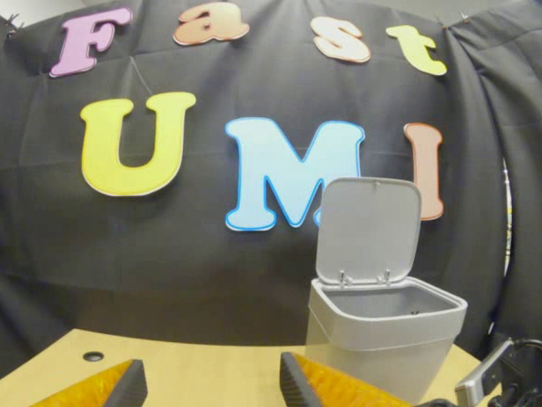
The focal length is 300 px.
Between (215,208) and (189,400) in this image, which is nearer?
(189,400)

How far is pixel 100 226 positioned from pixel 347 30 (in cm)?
110.3

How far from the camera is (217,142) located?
0.782 meters

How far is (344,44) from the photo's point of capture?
84.2 cm

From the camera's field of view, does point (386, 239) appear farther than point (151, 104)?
No

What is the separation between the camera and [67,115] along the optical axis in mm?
736

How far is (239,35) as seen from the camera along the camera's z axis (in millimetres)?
818

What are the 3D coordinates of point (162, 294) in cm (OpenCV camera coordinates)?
(-29.8, 28.6, 73.6)

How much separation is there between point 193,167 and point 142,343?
0.602 m

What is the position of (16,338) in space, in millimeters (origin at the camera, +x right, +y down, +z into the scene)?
(-918, 560, 660)

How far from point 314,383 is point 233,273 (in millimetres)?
676

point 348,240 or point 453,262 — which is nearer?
point 348,240

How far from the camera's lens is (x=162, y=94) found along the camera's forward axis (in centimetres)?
77.1

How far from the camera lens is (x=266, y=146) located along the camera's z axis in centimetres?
78.9

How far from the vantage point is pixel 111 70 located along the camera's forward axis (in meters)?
0.768

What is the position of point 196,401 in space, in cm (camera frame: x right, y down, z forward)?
(-13.2, 46.6, 46.2)

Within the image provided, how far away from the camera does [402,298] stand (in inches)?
20.24

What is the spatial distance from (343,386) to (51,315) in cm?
100.5

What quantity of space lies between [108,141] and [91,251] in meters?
0.377

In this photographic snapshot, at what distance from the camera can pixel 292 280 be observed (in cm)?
77.3

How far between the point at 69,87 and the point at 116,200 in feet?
1.666
